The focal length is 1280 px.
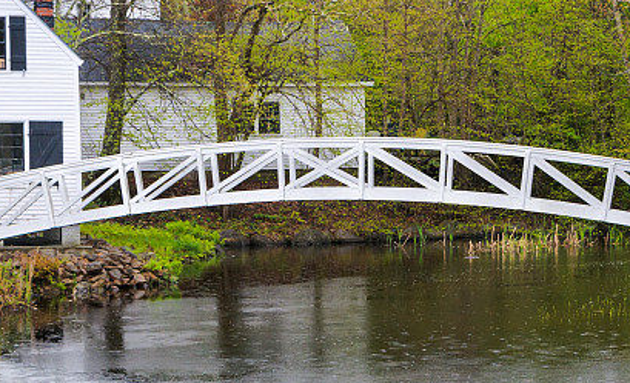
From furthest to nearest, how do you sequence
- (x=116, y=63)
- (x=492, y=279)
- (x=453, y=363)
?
(x=116, y=63) > (x=492, y=279) > (x=453, y=363)

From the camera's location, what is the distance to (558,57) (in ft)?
139

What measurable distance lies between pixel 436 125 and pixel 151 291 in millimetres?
17973

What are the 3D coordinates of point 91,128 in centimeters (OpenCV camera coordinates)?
(-693, -196, 4020)

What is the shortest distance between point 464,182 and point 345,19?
6832mm

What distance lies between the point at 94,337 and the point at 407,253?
52.3 ft

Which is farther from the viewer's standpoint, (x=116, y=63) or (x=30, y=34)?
(x=116, y=63)

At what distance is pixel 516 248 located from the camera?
34.8 metres

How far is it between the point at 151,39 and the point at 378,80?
7.80 meters

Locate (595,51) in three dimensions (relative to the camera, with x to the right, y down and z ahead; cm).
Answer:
(925, -463, 4173)

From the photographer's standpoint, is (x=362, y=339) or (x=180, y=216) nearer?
(x=362, y=339)

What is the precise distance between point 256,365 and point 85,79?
23.4m

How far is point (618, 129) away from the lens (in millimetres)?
41408

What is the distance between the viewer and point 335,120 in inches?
1664

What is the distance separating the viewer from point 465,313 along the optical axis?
2333 centimetres

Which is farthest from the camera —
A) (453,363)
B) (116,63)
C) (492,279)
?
(116,63)

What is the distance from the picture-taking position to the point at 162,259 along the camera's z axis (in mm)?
31145

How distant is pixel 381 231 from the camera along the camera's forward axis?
133ft

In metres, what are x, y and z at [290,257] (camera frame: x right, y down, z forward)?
(-0.68, 1.84, 35.51)

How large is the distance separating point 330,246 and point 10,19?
547 inches

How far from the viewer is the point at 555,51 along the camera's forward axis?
139ft

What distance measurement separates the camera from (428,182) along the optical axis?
72.3ft
